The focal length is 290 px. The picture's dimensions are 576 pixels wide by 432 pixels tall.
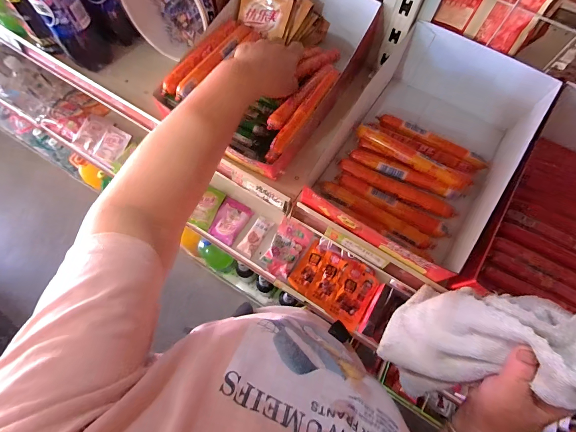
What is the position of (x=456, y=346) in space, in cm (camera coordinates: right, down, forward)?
(15.6, 12.1, 27.1)

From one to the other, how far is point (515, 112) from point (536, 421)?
372 millimetres

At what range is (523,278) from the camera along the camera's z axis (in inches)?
13.44

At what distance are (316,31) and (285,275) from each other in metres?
0.533

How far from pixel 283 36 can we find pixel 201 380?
44.9 cm

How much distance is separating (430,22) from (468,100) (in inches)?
4.72

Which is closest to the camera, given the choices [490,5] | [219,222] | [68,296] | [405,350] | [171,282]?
[68,296]

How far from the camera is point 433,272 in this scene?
1.168ft

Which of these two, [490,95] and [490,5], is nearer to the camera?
[490,5]

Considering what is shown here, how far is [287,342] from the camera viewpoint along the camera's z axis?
0.301 metres

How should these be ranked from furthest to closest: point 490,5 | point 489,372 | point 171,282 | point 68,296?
1. point 171,282
2. point 490,5
3. point 489,372
4. point 68,296

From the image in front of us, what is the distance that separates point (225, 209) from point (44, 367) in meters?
0.649

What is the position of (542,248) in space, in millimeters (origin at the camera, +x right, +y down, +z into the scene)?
(302, 39, 348)

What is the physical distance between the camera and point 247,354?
0.265 metres

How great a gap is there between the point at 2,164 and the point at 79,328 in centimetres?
195.5

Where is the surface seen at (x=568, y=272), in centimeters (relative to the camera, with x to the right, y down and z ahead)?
(32.1, 6.5, 33.6)

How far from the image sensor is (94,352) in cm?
19.2

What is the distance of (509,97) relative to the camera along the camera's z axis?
0.397 metres

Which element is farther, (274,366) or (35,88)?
(35,88)

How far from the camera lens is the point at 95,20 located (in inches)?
16.91

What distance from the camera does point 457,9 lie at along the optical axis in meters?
0.378

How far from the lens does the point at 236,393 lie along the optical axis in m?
0.230

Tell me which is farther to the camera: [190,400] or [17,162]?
[17,162]
